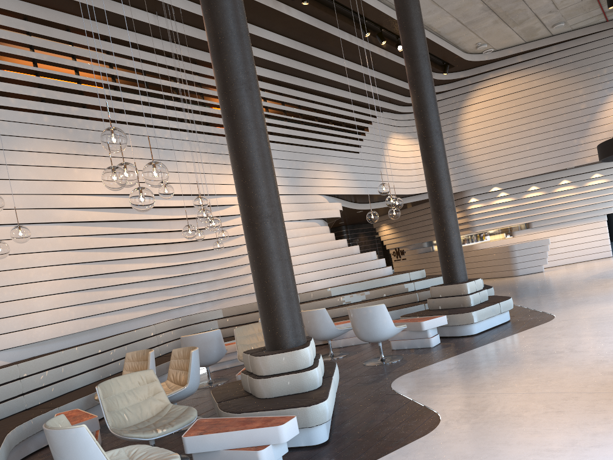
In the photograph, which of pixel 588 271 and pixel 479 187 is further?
pixel 479 187

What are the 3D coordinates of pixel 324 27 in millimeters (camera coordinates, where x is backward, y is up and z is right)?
(-10777, 3860, 348)

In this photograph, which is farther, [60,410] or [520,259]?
[520,259]

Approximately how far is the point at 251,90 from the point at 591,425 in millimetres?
3678

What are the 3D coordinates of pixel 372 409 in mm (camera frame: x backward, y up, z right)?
(-4747, -1629, 600)

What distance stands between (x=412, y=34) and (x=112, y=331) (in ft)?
20.6

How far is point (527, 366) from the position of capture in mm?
5251

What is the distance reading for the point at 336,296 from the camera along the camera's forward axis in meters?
9.79

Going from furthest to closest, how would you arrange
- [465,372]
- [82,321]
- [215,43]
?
[82,321] → [465,372] → [215,43]

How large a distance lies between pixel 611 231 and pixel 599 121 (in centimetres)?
1059

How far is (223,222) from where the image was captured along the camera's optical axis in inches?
374

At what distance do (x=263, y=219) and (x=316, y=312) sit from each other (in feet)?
10.5

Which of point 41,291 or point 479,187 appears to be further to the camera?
point 479,187

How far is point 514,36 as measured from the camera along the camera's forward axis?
14.2 metres

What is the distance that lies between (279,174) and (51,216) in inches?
194

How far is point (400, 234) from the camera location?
1945 centimetres

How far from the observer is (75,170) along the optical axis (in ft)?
23.7

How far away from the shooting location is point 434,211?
837cm

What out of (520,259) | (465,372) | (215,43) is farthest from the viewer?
(520,259)

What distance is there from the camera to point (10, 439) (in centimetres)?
480

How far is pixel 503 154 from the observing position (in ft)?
50.7

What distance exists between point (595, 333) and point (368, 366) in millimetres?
2667

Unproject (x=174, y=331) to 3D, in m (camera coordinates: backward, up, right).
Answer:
(-9.08, -1.74, -2.27)
